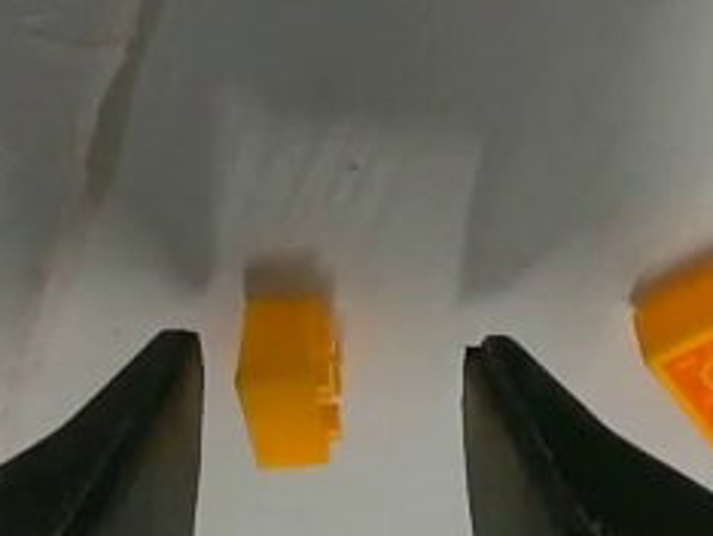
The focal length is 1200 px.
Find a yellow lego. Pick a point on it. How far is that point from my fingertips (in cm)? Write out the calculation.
Where the fingertips would meet: pixel (328, 360), depth ≈ 14.9 cm
Yellow lego: pixel (284, 382), depth ≈ 14.6 cm
Forward = object depth − fingertip depth = 14.6 − 14.9 = -0.3 cm
Right of the fingertips ≈ -0.5 cm
Down from the fingertips ≈ 0.2 cm
Distance = √(forward² + right² + down²) = √((-0.3)² + (-0.5)² + 0.2²) = 0.6 cm
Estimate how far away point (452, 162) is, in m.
0.143
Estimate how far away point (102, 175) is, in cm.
14.3
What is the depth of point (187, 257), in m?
0.151
